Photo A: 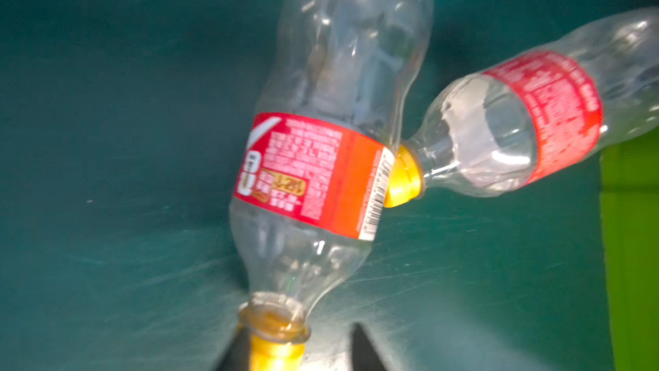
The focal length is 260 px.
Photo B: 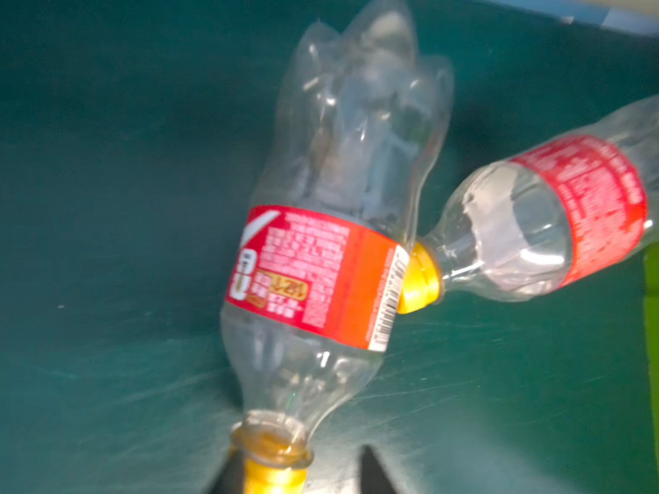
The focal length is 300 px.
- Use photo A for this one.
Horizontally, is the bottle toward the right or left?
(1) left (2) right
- 2
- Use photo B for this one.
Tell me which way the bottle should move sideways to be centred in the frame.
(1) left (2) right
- 1
